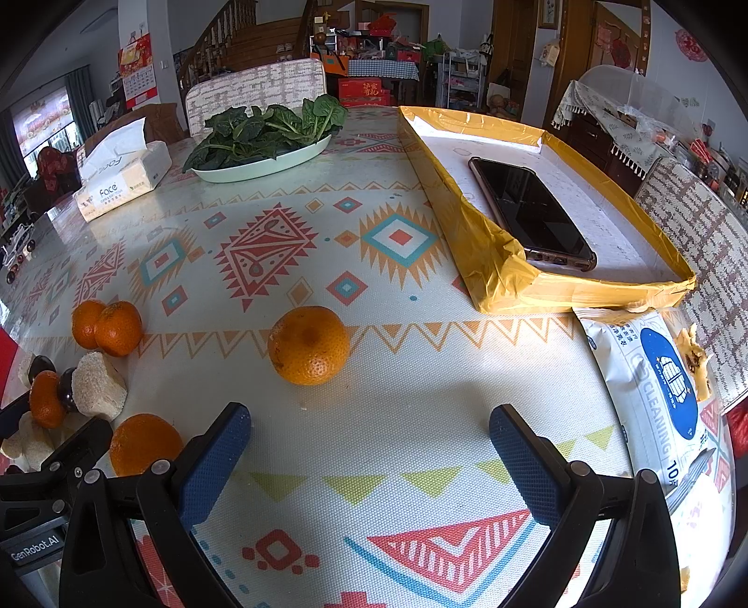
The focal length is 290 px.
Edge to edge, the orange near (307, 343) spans 3 cm.
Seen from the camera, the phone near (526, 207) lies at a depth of 19 cm.
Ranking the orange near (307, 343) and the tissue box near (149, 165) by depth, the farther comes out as the tissue box.
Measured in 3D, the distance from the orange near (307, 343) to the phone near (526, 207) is 20 cm.
